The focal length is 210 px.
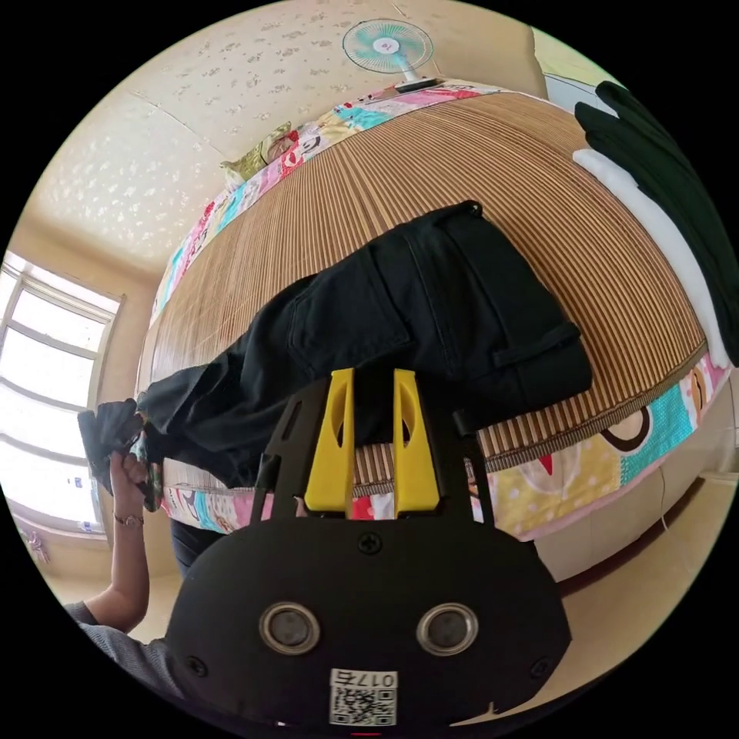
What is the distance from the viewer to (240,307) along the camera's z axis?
332mm

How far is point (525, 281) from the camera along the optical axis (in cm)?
12.1

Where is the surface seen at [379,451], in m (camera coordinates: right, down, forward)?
(0.010, 0.062, 0.176)

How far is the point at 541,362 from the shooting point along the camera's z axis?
0.355 ft

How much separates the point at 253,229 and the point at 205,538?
2.591 feet

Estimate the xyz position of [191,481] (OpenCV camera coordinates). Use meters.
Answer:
(-0.341, 0.199, 0.304)

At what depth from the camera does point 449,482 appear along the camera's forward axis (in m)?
0.063

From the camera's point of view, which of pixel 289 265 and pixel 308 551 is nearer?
pixel 308 551

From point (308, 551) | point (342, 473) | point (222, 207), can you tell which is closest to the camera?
point (308, 551)

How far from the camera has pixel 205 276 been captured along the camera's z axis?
1.590 feet

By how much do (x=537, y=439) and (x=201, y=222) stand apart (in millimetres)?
1619

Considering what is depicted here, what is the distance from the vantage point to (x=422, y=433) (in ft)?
0.266

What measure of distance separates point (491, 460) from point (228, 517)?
1.145 feet

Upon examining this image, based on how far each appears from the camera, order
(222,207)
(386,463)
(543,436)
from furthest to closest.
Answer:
(222,207), (386,463), (543,436)

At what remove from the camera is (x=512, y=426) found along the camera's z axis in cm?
13.1

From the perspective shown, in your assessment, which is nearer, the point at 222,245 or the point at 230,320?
the point at 230,320

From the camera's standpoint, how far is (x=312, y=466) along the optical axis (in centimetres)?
6.9

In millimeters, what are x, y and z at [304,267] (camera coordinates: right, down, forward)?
(-89, -156, 273)

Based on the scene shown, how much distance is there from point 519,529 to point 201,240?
1259 millimetres

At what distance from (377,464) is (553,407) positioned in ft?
0.478

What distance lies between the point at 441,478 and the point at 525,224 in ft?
0.813

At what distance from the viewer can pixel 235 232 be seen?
47.5cm

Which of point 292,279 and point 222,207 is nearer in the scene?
point 292,279
